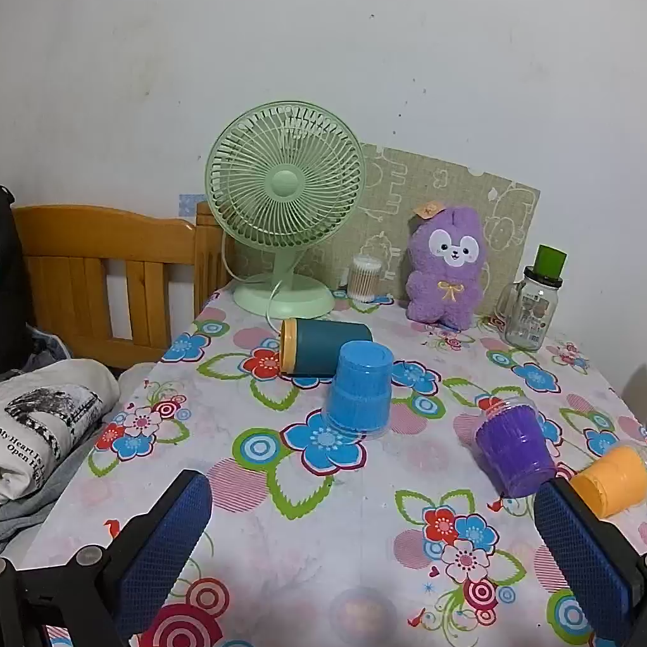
- orange cup (x, y): (614, 481)
- the green lid z-depth: 23.7 inches
- purple plush pixel: (446, 266)
